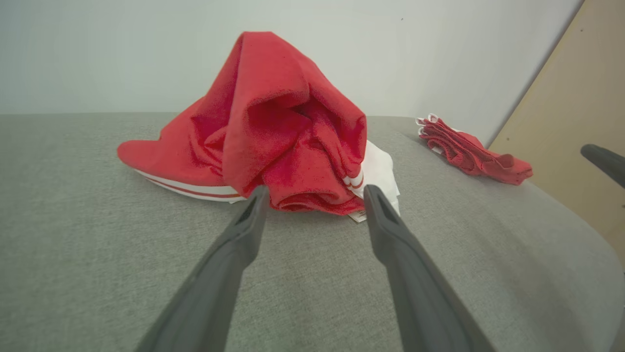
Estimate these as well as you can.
> Answer this for the image: the tan panel near <572, 112> closer to the camera than the point at <358, 73>?
(a) Yes
(b) No
(b)
> Answer this for the image: the point at <103, 67> closer to the camera than the point at <483, 272>?
(a) Yes
(b) No
(b)
> Answer this for the image: the point at <265, 70> closer to the camera than the point at <101, 187>?
(a) Yes
(b) No
(a)
> Answer this for the image: the point at <179, 205> closer to the camera than the point at <111, 44>?
(a) Yes
(b) No
(a)
> What's the distance between the point at <101, 187> and the tan panel near <572, 112>?
(a) 1441 millimetres
(b) 979 millimetres
(a)
> Find the real distance, not the image one, between the point at <358, 73> and the point at <483, 272>.
(a) 275 millimetres
(b) 67 millimetres
(c) 136 millimetres
(d) 559 millimetres
(d)
